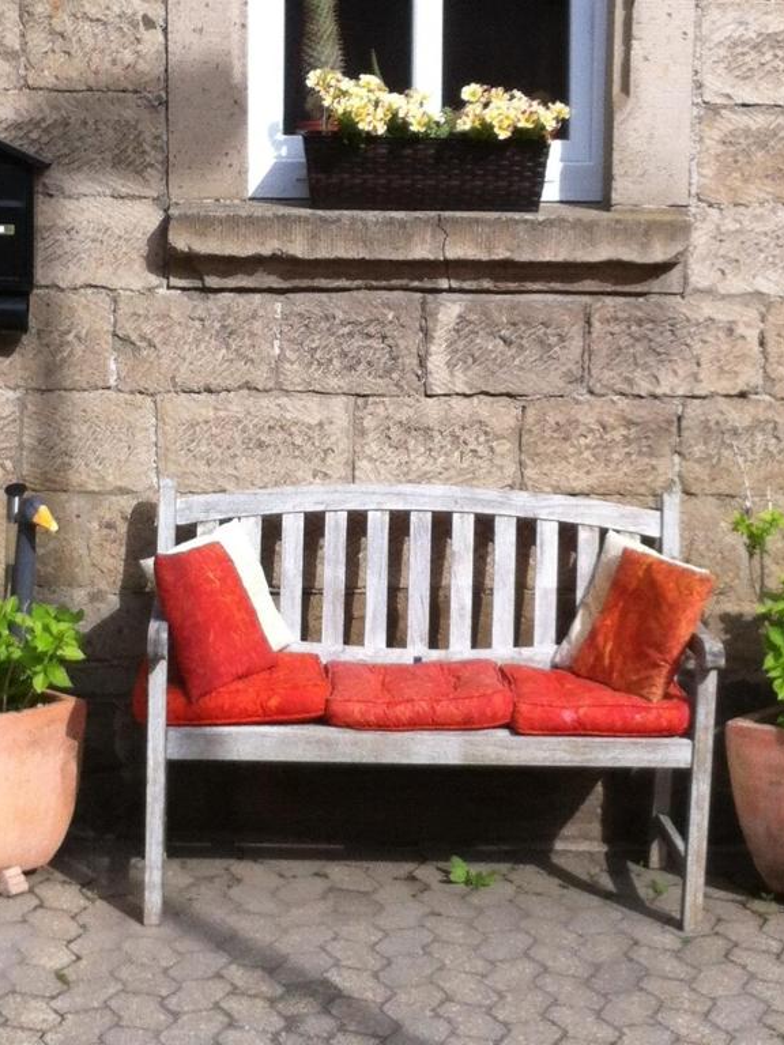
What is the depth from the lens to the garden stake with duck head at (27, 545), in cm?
531.2
